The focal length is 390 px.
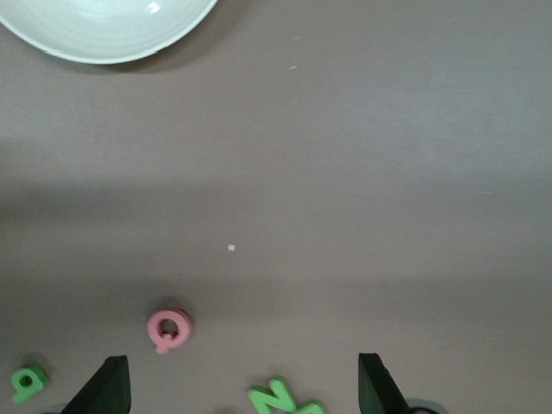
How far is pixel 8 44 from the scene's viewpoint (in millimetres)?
289

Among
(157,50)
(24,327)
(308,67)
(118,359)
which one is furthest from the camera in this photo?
(24,327)

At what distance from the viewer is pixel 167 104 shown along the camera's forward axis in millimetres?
295

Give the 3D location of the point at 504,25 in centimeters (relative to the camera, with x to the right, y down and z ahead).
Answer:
(16.5, -13.1, 28.8)

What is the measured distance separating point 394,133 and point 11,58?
0.962 ft

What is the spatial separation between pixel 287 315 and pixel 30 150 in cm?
24.0

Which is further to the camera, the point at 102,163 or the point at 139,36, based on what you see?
the point at 102,163

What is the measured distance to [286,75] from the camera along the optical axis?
0.292 metres

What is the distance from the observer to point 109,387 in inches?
5.00

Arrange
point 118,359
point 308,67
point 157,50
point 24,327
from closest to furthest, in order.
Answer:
1. point 118,359
2. point 157,50
3. point 308,67
4. point 24,327

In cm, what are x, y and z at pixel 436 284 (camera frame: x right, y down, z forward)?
(12.9, 6.2, 31.3)

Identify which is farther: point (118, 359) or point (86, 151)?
point (86, 151)

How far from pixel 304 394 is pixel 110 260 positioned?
196 millimetres

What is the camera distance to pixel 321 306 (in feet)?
1.033

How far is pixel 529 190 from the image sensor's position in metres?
0.304

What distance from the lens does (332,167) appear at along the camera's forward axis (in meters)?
0.301

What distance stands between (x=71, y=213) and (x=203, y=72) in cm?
15.2

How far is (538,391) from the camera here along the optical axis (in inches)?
12.78

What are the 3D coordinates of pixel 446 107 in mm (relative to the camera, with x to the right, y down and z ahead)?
(128, -74, 296)

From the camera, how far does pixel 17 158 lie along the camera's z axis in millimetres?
300

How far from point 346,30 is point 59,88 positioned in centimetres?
21.9

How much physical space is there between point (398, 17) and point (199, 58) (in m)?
0.148

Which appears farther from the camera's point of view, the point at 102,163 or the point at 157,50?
the point at 102,163
